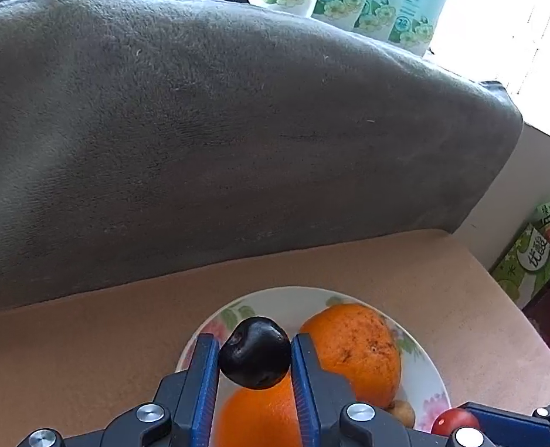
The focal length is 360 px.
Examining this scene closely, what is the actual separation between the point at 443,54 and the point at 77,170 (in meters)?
1.55

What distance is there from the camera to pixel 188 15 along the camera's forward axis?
148 mm

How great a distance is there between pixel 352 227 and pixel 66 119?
25.7cm

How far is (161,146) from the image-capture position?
0.17 metres

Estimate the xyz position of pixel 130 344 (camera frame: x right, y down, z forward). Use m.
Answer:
(-0.092, 0.076, 0.207)

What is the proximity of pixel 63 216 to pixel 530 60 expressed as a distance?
6.878 ft

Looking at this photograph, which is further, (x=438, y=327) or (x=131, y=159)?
(x=438, y=327)

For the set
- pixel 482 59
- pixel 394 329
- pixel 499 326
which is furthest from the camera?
pixel 482 59

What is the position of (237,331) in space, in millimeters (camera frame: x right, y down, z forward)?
(-13, 36, 116)

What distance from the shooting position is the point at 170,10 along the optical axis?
0.14 metres

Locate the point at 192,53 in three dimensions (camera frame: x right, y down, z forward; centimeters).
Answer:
(-3.7, -8.0, 15.1)

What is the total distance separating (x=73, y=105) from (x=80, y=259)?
91 mm

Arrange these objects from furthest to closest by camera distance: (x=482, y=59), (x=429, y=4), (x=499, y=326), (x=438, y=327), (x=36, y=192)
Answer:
1. (x=482, y=59)
2. (x=429, y=4)
3. (x=499, y=326)
4. (x=438, y=327)
5. (x=36, y=192)

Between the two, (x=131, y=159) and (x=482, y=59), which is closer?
(x=131, y=159)

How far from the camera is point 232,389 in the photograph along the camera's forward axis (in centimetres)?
19.5

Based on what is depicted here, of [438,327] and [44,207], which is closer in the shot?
[44,207]

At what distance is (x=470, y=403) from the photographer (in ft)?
0.47

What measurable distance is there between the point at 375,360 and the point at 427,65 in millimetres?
224

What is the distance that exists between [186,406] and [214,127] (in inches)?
5.43

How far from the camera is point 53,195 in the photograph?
146 millimetres

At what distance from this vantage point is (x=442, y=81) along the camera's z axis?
25.4 cm

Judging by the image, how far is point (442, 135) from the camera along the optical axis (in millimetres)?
290

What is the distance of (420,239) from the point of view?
0.39 metres
